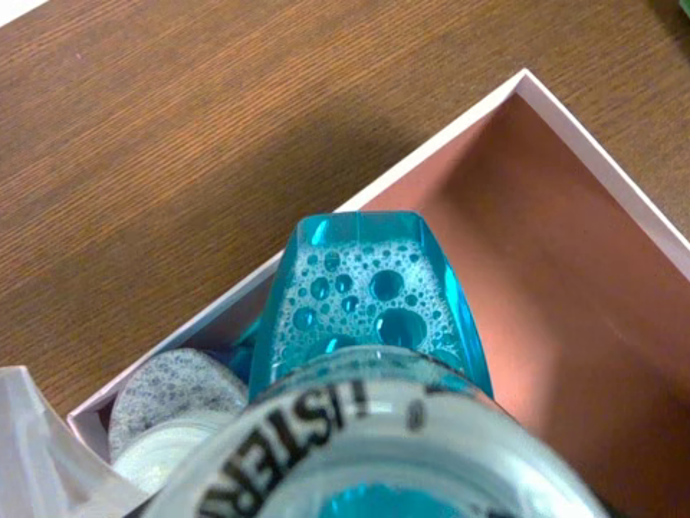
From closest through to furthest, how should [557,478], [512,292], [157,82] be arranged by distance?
[557,478] → [512,292] → [157,82]

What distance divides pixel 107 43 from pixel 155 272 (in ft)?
0.46

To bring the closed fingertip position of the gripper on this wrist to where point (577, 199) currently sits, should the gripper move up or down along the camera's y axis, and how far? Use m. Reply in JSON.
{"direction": "up", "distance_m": 0.057}

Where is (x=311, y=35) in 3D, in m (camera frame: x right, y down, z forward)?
(-0.019, -0.128, 0.269)

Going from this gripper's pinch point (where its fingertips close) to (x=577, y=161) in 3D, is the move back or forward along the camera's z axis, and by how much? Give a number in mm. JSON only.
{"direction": "forward", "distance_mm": 66}

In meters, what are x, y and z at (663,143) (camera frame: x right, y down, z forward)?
(0.173, -0.063, 0.239)

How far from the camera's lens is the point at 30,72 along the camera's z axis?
284mm

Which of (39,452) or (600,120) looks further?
(600,120)

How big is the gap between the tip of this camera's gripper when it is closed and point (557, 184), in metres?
0.13

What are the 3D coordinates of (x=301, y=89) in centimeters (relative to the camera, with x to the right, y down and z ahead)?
(-2.4, -9.5, 26.5)

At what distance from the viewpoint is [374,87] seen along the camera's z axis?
26.0cm

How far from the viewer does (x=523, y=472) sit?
0.205ft

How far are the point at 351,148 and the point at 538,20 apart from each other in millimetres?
131

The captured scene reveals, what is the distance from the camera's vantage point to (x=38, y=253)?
0.27 meters

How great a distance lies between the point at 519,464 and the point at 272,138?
0.23 metres

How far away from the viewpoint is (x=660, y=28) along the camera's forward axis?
0.818 ft

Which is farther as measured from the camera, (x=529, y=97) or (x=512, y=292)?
(x=512, y=292)

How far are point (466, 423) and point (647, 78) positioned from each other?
27.1 cm

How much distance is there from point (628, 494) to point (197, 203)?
26.3cm

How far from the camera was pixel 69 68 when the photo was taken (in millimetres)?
282

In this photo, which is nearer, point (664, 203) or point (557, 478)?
point (557, 478)

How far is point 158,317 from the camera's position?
9.95 inches

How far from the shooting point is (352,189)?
25.2 centimetres

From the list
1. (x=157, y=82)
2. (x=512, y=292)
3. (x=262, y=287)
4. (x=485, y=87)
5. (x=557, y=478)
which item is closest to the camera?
(x=557, y=478)

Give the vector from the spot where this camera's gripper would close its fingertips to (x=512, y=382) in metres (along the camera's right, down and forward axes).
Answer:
(0.078, 0.027, 0.132)

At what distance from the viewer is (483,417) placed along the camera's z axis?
0.06 meters

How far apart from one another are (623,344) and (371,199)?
15.6 cm
